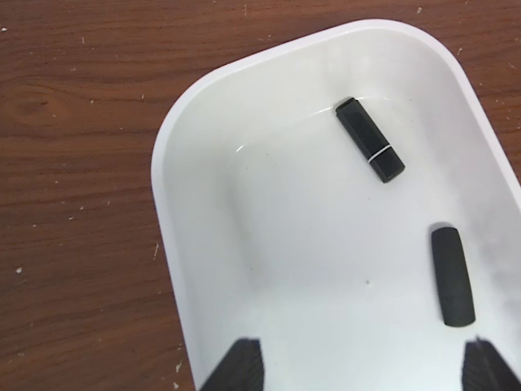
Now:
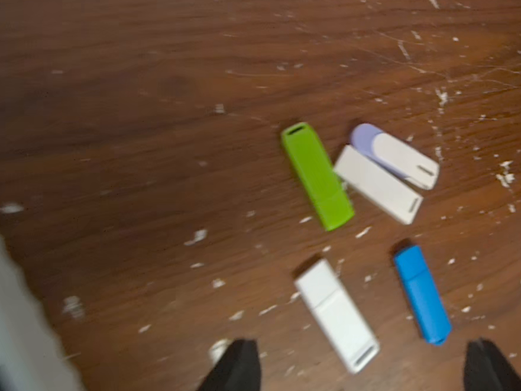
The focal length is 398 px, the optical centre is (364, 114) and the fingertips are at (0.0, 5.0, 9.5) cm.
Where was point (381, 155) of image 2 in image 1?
out of view
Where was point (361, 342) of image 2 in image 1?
out of view
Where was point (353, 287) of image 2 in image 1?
out of view
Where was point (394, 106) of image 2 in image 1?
out of view
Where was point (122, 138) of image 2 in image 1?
[500, 95]
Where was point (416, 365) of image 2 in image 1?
out of view
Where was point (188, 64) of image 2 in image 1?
out of view
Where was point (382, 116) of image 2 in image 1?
out of view
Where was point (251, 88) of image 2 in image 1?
out of view
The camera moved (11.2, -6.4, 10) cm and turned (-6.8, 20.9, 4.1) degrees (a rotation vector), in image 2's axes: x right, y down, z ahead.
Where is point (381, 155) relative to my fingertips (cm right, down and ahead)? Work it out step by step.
Same point in image 1: out of view, so can't triangulate
Depth by eye ≈ 24.4 cm
Right of the camera = (x − centre x) × depth ÷ focal length = (381 − 364) × 24.4 ÷ 398 = 1.0 cm
Down from the camera = (y − centre y) × depth ÷ focal length = (155 − 114) × 24.4 ÷ 398 = 2.5 cm
From the fingertips = (right, down, depth) − fingertips = (1.0, 2.5, 24.4) − (0.0, 5.0, 9.5) = (1.0, -2.5, 14.9) cm
Would the fingertips close on that exact spot? no
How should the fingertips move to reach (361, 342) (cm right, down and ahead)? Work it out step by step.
Same point in image 1: out of view, so can't triangulate
Depth by eye ≈ 21.8 cm
Right of the camera ≈ -0.2 cm
Down from the camera ≈ 11.6 cm
From the fingertips = (right, down, depth) − fingertips = (-0.2, 11.6, 21.8) − (0.0, 5.0, 9.5) = (-0.2, 6.6, 12.3) cm
Would the fingertips close on that exact spot? no
